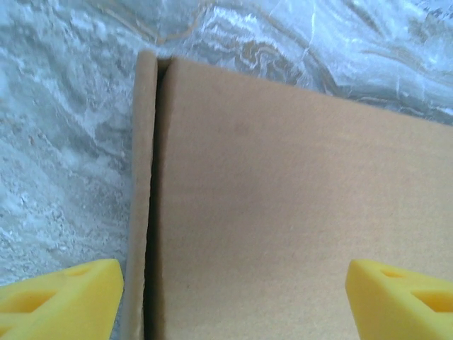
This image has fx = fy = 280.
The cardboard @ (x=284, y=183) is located 2.9 inches from the end effector's fingertips.
